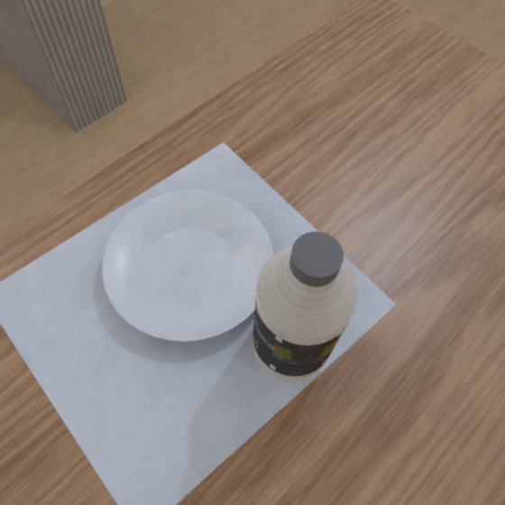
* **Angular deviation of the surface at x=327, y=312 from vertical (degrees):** 33°
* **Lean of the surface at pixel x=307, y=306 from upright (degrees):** 33°
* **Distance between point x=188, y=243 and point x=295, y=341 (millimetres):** 180 millimeters
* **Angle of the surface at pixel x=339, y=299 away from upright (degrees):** 33°
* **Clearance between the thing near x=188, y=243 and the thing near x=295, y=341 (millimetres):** 5 millimeters
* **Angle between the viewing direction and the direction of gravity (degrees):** 29°
